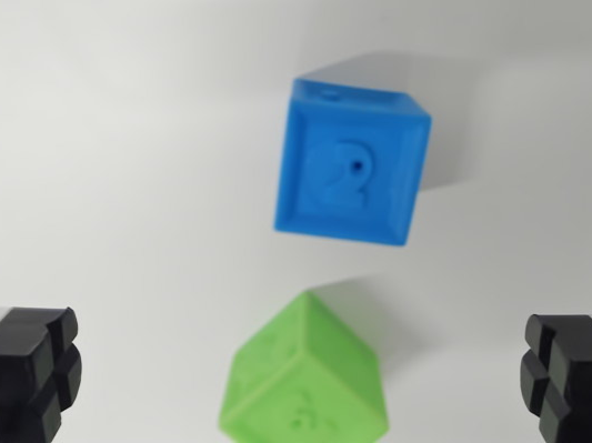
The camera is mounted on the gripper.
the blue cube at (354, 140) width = 54mm
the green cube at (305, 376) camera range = 245mm
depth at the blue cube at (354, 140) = 214mm
